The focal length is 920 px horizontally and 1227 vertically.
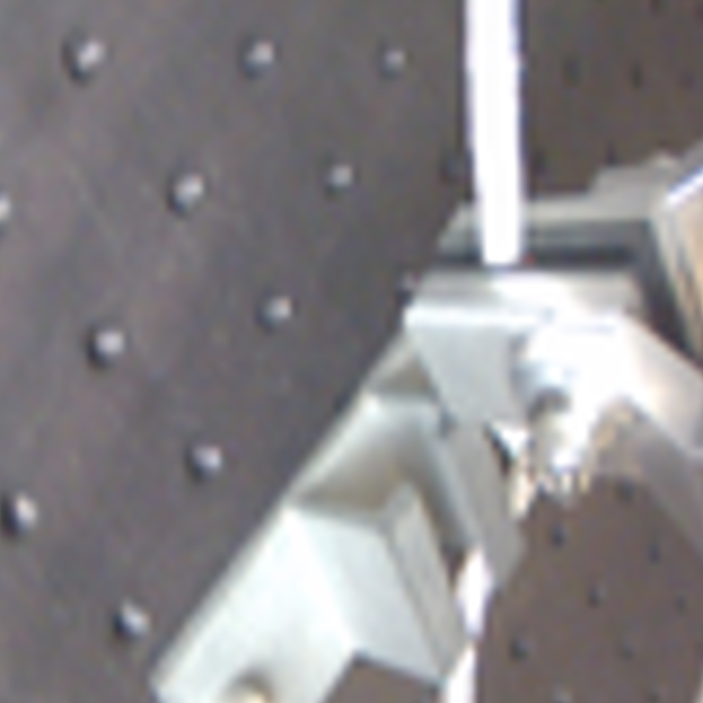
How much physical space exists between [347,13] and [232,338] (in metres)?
0.06

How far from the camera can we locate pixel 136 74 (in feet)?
0.48

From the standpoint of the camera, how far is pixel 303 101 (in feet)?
0.56

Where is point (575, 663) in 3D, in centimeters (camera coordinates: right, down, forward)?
(6.2, 6.4, 24.3)

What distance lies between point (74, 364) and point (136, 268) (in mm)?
16

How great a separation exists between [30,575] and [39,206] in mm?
43

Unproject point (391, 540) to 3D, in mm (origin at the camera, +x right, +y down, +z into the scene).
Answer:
(7, 23, 151)

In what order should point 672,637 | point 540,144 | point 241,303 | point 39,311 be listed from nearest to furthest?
point 39,311 → point 241,303 → point 540,144 → point 672,637

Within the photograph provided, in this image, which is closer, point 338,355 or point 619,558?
point 338,355

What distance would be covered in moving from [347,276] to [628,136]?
4.55 inches

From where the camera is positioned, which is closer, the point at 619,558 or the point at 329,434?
the point at 329,434

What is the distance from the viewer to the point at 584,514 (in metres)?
0.24

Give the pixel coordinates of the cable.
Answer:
[505,57]

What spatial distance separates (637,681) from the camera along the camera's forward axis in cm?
26.7

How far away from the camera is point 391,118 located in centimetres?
18.8

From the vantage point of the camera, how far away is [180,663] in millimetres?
153

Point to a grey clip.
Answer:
(329, 601)

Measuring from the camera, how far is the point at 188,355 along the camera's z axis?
156mm

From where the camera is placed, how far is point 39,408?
13.7 cm
